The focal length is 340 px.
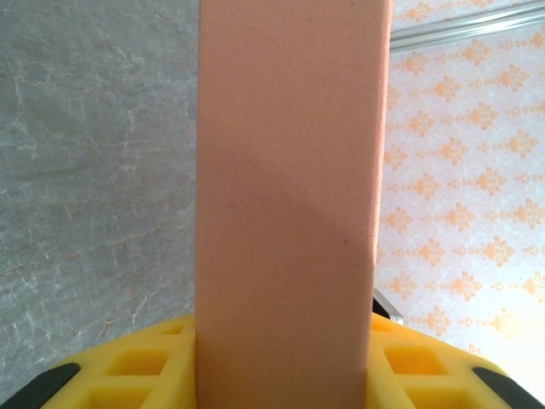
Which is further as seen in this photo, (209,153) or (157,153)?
(157,153)

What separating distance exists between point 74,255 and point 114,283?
6.6 centimetres

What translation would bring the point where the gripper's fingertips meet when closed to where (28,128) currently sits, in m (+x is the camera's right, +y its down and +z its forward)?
(-0.226, -0.107, 0.217)

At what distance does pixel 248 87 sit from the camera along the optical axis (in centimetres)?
6.7

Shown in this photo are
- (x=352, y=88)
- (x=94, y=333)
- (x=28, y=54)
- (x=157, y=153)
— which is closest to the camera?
(x=352, y=88)

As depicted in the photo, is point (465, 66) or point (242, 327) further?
point (465, 66)

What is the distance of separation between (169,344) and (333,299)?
0.120 ft

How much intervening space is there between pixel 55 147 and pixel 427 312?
2.237 feet

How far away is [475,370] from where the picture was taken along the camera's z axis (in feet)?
0.201

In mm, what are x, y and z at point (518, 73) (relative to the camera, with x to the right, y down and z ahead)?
(493, -259, 655)

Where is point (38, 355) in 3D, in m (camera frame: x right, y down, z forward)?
(-0.212, 0.139, 0.307)

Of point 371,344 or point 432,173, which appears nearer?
point 371,344

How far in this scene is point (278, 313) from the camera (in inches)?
2.70

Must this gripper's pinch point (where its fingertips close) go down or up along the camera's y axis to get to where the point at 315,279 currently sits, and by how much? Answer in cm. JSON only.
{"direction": "up", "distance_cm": 2.0}

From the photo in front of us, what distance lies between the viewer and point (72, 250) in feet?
1.144

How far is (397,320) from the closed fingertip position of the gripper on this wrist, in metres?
0.206

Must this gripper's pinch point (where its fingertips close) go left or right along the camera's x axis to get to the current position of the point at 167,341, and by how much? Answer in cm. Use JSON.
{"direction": "left", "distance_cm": 2.3}

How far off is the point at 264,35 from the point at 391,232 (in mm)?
701

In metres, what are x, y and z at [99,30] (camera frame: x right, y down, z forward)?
(-0.204, -0.210, 0.399)

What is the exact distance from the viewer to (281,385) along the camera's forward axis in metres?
0.069

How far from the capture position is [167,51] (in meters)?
0.529

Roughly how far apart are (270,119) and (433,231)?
704mm

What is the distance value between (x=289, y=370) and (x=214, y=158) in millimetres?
46

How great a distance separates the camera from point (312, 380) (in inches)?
2.70

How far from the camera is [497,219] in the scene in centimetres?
64.1

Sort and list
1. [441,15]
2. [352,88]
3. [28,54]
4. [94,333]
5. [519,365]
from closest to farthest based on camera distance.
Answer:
[352,88], [28,54], [94,333], [519,365], [441,15]

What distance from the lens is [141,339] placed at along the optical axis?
0.074 metres
